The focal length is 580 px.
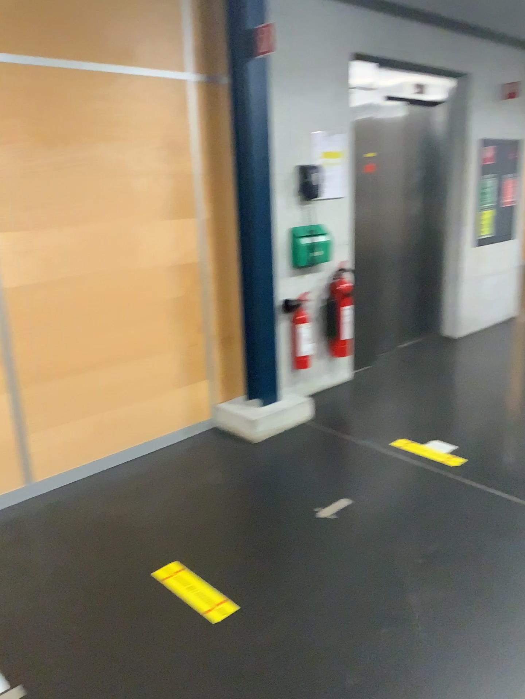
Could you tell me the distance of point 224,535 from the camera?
2555 mm

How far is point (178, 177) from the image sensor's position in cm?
331

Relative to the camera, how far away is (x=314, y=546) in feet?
8.05

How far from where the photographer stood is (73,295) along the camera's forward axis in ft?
9.65

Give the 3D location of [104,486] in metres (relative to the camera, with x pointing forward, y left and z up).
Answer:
(3.05, 0.82, -0.75)

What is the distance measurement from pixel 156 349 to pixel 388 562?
1734 millimetres

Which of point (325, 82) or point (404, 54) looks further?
point (404, 54)

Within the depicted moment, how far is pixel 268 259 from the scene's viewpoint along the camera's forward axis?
3656 mm

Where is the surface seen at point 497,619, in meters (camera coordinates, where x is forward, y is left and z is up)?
(1.98, -0.80, -0.94)

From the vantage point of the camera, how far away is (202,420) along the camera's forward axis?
12.1 feet

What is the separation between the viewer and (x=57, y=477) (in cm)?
306

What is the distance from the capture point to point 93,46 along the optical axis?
2742 mm

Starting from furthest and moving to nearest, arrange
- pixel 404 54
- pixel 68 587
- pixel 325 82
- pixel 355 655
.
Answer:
1. pixel 404 54
2. pixel 325 82
3. pixel 68 587
4. pixel 355 655

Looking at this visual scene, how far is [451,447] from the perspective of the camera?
326 cm

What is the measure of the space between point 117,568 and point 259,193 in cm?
224

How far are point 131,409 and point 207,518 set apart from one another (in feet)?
2.97

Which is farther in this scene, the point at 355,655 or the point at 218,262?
the point at 218,262

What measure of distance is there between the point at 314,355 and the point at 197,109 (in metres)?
1.84

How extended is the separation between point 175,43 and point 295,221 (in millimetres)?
1295

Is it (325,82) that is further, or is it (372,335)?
(372,335)

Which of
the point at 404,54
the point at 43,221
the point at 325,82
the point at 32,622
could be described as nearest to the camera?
the point at 32,622

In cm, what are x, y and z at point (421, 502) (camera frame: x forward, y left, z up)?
(275, -75, -76)

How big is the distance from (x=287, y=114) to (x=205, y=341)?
1498 mm
